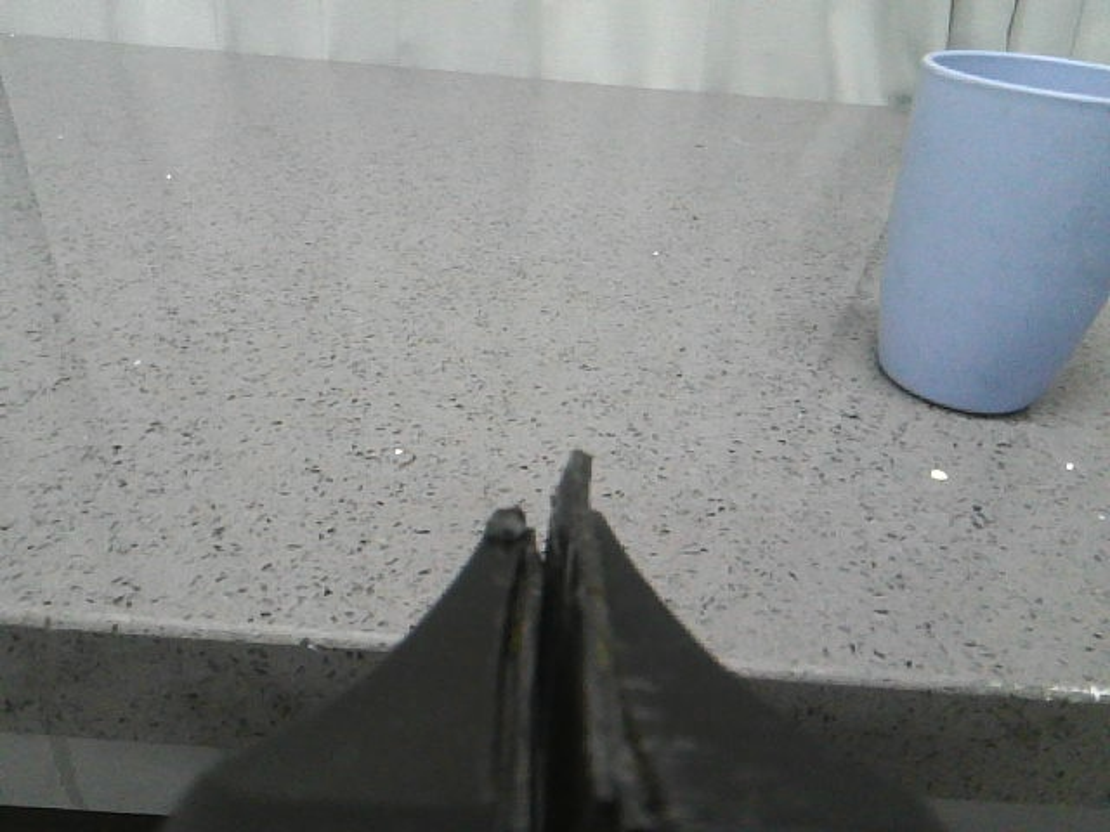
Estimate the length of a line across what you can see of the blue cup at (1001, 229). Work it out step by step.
Real size ≈ 12.0 cm
Edges: (981, 413), (1021, 54)
Size in the image = sqrt((1021 - 981)^2 + (413 - 54)^2) = 361 px
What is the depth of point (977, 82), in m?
0.24
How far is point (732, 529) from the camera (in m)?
0.23
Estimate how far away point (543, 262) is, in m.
0.38
